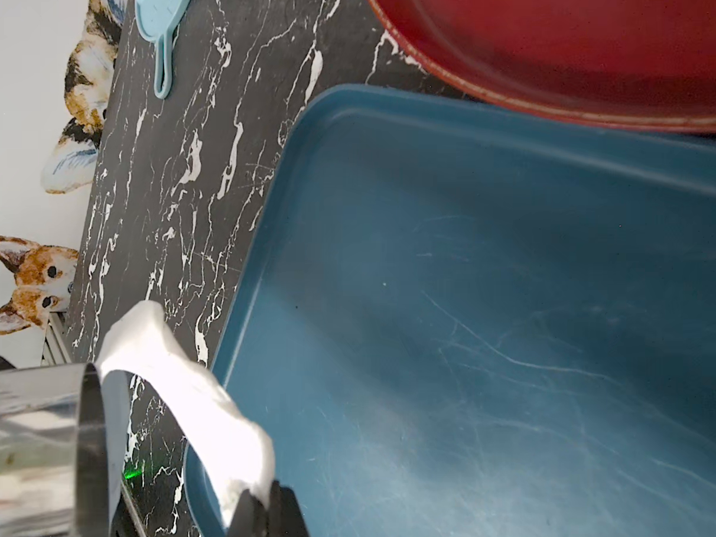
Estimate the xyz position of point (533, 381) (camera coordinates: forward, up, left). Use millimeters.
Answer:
(155, -37, -59)

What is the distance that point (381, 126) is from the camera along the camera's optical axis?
20.4cm

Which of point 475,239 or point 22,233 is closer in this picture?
point 475,239

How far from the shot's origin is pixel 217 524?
0.251 meters

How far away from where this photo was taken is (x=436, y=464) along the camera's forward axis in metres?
0.171

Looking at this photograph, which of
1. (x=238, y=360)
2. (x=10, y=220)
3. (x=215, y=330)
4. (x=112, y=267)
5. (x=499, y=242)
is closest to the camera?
(x=499, y=242)

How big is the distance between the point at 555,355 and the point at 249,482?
0.112 m

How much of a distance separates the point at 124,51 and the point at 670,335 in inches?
20.98

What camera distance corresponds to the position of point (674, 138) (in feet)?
0.460

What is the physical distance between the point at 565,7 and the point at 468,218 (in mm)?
74

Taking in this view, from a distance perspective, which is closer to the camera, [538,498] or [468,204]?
[538,498]

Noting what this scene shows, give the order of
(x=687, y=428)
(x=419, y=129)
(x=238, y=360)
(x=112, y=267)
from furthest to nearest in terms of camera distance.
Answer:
(x=112, y=267) → (x=238, y=360) → (x=419, y=129) → (x=687, y=428)

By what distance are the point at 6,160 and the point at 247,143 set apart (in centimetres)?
42.3

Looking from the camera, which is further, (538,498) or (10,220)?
(10,220)

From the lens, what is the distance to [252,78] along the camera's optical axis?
27.5 cm

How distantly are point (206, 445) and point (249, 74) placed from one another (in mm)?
253

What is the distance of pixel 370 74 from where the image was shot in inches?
8.50

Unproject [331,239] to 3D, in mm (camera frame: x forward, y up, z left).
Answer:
(215, 14, 17)

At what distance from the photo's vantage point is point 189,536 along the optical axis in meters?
0.276

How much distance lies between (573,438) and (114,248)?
17.07 inches

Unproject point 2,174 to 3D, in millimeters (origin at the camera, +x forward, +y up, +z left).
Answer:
(442, 119, 473)

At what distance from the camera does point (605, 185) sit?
0.150m

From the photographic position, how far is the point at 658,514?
135mm
